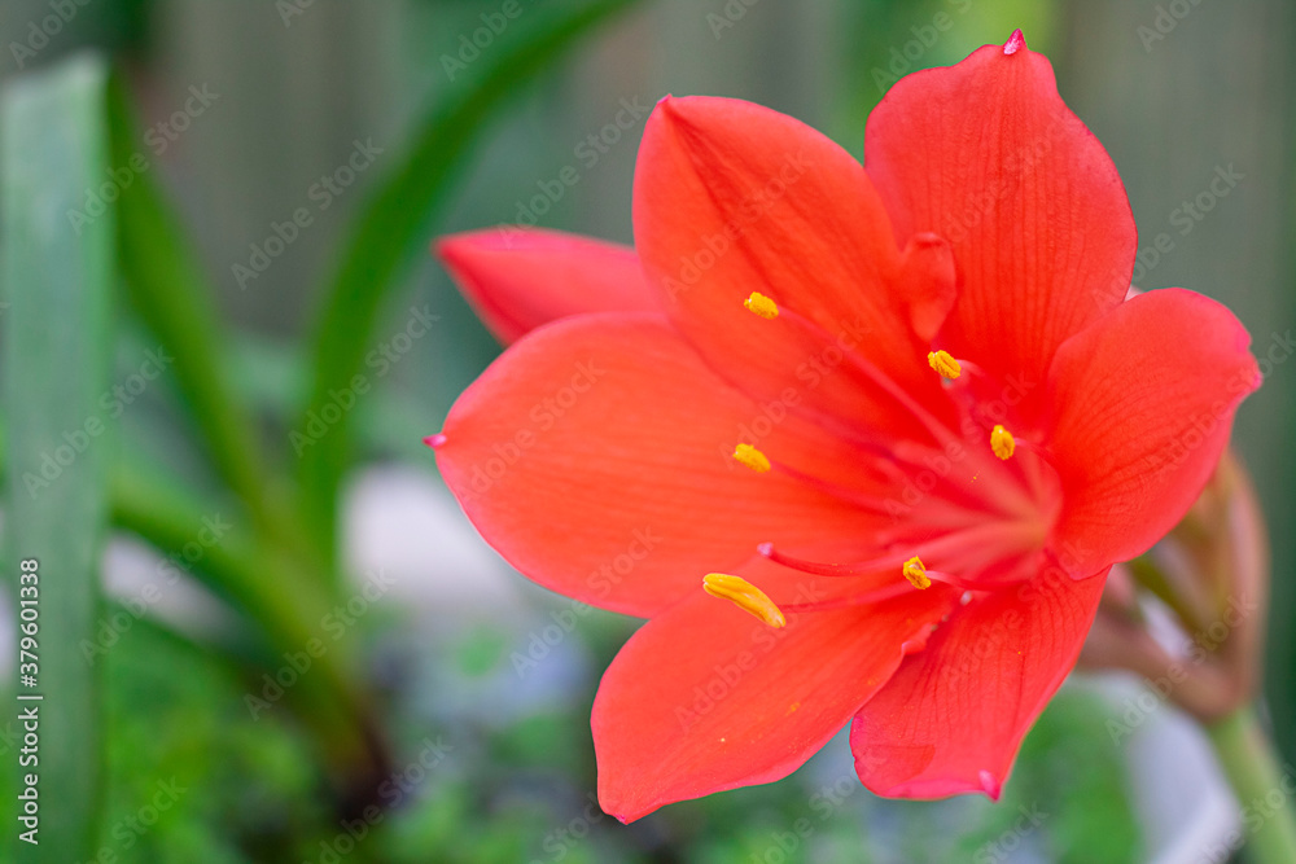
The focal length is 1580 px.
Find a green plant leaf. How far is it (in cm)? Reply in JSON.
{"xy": [189, 327], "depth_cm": 25.5}
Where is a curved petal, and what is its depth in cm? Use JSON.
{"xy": [631, 466], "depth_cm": 17.6}
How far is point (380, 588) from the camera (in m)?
0.303
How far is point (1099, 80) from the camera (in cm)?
30.3
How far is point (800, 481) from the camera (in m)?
0.183
